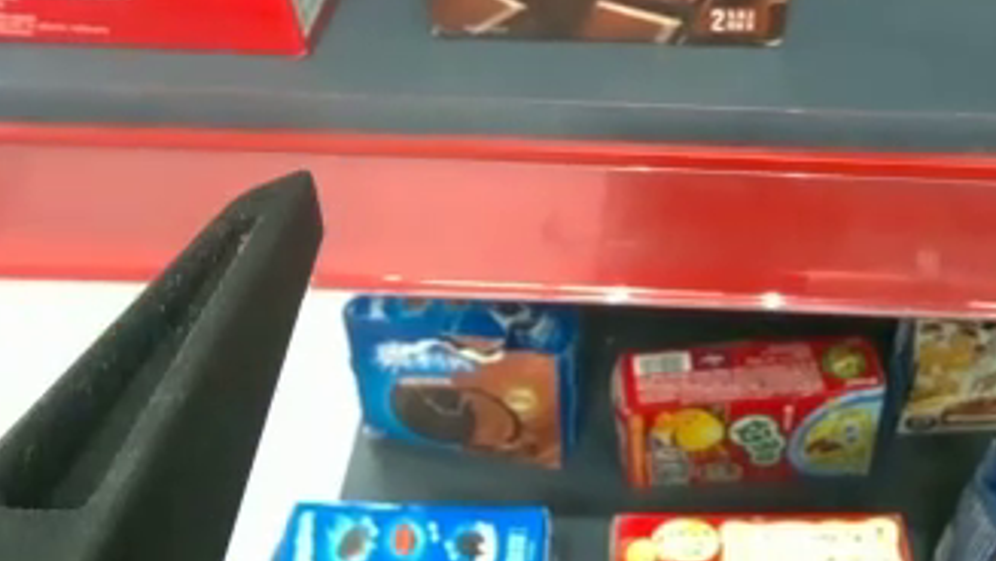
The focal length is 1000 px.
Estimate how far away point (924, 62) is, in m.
0.236
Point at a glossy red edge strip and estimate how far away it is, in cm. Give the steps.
Location: (683, 227)
Edge pixels: (714, 305), (720, 149)
Size in pixels = √((720 − 714)² + (305 − 149)²) = 156 px
Physical size ≈ 3.6 cm
Distance = focal length × physical size / size in pixels = 1000 × 3.6 / 156 = 23.1 cm
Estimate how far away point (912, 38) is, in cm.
24.1
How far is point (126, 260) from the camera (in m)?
0.229
